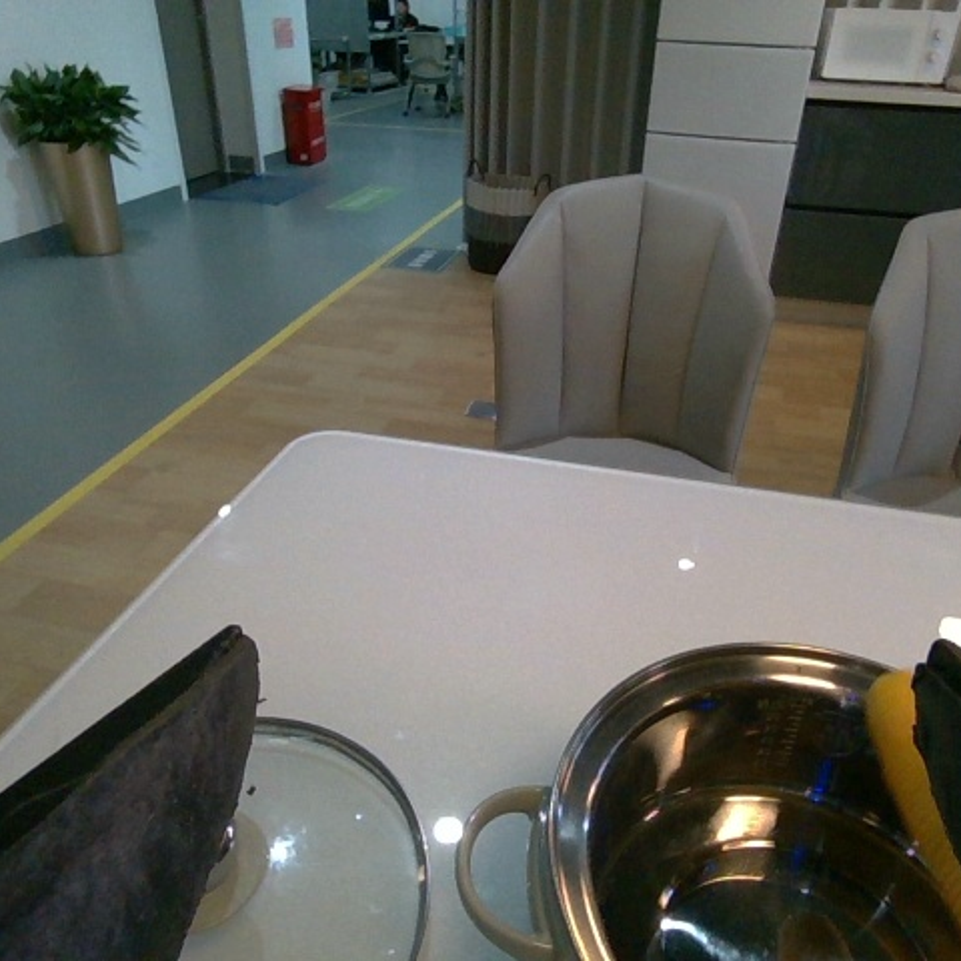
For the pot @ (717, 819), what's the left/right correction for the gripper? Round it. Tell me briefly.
10cm right to line up with the pot @ (717, 819).
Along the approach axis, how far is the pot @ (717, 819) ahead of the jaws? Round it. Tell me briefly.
18cm forward.
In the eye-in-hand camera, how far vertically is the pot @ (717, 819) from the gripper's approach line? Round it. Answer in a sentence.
The pot @ (717, 819) is 27cm down.
